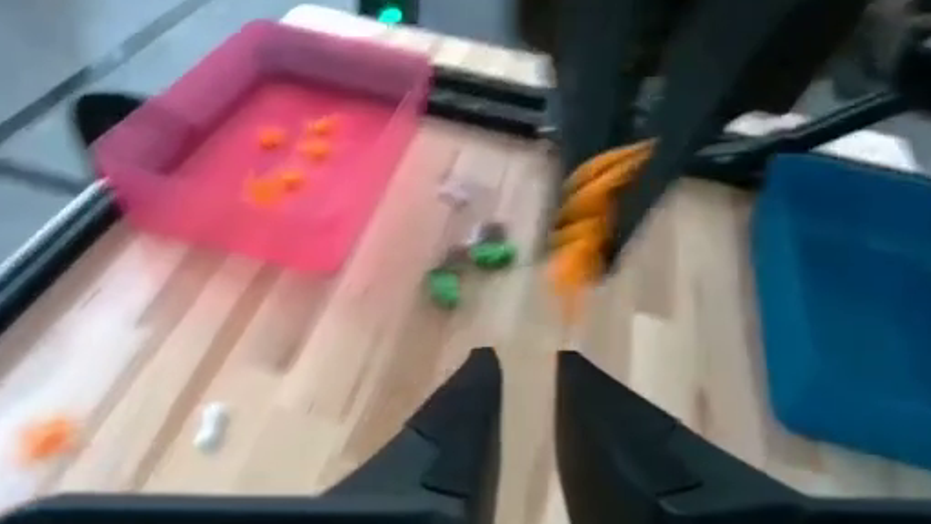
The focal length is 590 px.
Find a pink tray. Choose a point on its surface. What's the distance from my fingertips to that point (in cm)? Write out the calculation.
Where the fingertips would meet: at (533, 382), depth ≈ 11.0 cm
Pink tray: at (285, 75), depth ≈ 60.9 cm
Forward = object depth - fingertip depth = 60.9 - 11.0 = 49.9 cm
Right of the fingertips ≈ -20.9 cm
Down from the fingertips ≈ -22.9 cm
Total distance = sqrt(forward^2 + right^2 + down^2) = sqrt(49.9^2 + (-20.9)^2 + (-22.9)^2) = 58.7 cm
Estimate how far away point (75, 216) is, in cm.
43.9
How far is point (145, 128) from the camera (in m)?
0.46
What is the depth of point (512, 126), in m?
0.61
